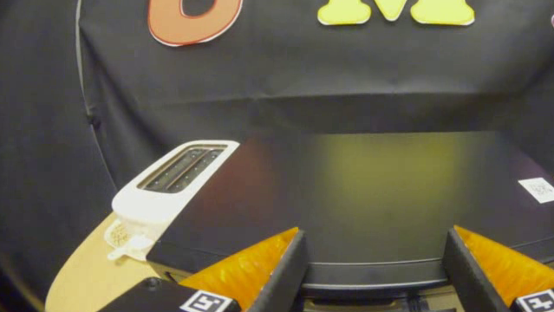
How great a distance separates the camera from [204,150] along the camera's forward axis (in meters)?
0.41

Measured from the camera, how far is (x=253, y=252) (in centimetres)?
13.2

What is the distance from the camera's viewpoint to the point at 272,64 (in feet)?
1.80

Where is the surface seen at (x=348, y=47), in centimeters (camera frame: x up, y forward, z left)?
(24.6, 49.8, -13.1)

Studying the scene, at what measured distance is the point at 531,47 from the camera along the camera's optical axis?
35.6 centimetres

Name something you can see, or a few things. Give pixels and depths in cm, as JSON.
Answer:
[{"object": "white toaster", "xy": [171, 185], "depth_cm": 31.3}, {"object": "toaster oven", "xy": [379, 201], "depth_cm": 18.6}]

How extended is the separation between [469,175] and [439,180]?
0.03 metres

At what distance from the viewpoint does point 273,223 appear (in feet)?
0.61

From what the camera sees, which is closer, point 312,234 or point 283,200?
point 312,234

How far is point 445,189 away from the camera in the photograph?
0.18m

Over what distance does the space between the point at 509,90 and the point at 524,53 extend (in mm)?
106

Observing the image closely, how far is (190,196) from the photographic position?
28.4 centimetres

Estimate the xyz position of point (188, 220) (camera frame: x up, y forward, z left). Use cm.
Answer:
(-5.6, 20.1, 7.2)

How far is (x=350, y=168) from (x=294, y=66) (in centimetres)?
37.4

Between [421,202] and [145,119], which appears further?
[145,119]

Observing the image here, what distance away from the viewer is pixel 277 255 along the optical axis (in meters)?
0.13

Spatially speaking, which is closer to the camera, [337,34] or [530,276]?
[530,276]

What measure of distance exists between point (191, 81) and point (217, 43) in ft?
0.36
